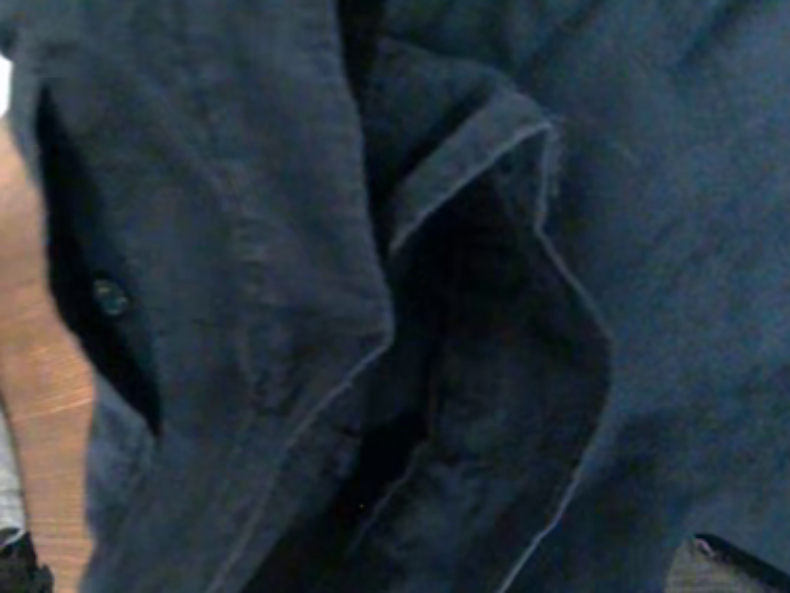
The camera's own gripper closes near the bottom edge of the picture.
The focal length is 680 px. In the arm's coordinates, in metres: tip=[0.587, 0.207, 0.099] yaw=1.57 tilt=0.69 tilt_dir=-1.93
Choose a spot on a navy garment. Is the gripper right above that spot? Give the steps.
Navy garment: pixel (428, 156)
Spot straight below the gripper: (587, 404)
Gap right in the picture ≈ -0.019 m
Gap up in the picture ≈ 0.057 m
Picture right, in the arm's axes = (cos(yaw), sin(yaw)) = (cos(1.57), sin(1.57)) = (0.001, 1.000)
Picture up, in the arm's axes = (-sin(yaw), cos(yaw)) = (-1.000, 0.001)
Move = gap right × picture right + gap up × picture up = -0.019 × (0.001, 1.000) + 0.057 × (-1.000, 0.001) = (-0.057, -0.019) m
New position = tip + move = (0.587, 0.207) + (-0.057, -0.019) = (0.530, 0.188) m
Distance to move = √((-0.057)² + (-0.019)²) = 0.060 m
Lined up (within 0.02 m)? 0.060 ≥ 0.02, so no
